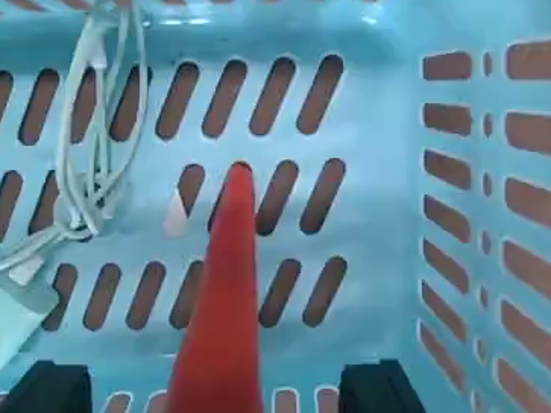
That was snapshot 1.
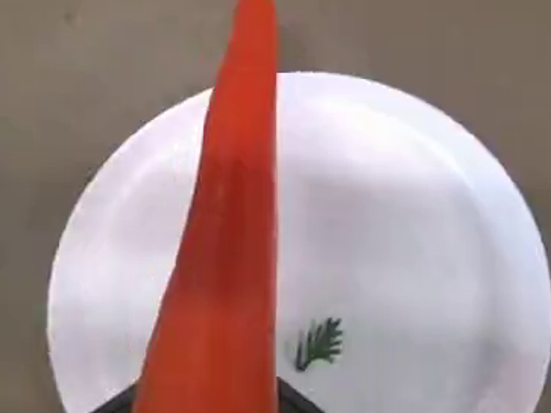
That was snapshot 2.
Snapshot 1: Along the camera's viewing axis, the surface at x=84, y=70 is 261 mm out.
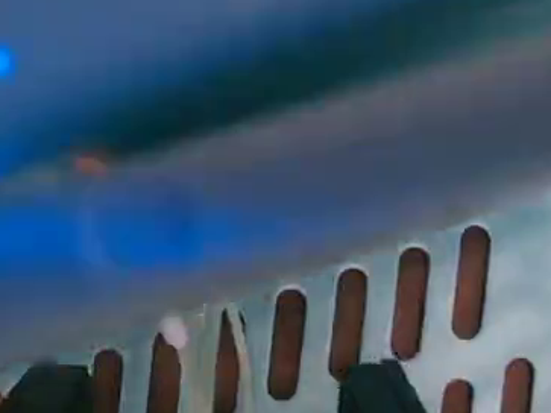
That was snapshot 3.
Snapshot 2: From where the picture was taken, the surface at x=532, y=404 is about 222 mm away.
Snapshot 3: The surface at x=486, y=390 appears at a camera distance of 202 mm.
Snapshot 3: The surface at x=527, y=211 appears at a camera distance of 199 mm.
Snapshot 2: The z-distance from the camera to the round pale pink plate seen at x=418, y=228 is 223 mm.
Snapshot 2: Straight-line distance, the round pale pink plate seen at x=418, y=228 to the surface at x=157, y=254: 99 mm.
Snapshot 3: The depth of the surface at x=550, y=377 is 202 mm.
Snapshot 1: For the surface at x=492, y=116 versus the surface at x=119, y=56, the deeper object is the surface at x=119, y=56.
